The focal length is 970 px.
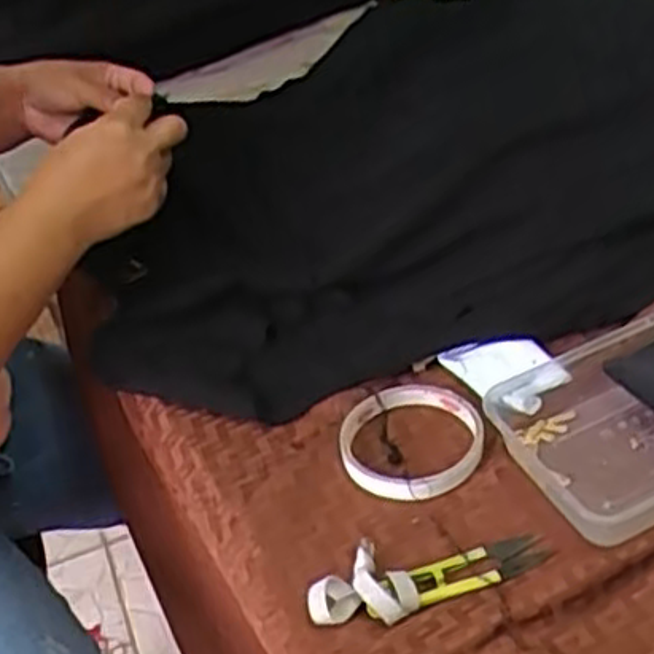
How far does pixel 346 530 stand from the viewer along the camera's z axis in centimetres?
53.4

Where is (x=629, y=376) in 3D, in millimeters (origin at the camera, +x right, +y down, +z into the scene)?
(177, 29, 559)

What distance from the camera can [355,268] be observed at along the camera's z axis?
26.97 inches

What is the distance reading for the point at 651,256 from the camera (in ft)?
2.098

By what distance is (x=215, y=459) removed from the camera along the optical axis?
593 mm

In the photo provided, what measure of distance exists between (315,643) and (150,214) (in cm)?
33.3

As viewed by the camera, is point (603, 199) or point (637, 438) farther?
point (603, 199)

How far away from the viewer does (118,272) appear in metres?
0.742

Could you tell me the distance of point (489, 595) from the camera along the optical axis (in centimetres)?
48.6

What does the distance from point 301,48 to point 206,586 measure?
0.608 m

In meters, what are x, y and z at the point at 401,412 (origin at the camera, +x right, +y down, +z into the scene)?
(0.046, 0.053, 0.599)

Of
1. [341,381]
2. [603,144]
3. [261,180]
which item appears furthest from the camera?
[261,180]

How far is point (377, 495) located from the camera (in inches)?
21.69

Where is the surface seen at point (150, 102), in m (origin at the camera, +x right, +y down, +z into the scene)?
(-0.126, -0.160, 0.707)

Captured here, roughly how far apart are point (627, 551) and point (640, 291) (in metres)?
0.199

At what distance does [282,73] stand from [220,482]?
0.654 meters

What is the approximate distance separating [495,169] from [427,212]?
0.058 meters

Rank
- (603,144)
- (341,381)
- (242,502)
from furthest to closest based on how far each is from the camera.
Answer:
(603,144) → (341,381) → (242,502)

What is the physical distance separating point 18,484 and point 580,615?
0.535 m

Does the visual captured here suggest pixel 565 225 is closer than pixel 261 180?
Yes

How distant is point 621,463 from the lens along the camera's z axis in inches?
21.51

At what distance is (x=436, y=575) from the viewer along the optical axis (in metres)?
0.495
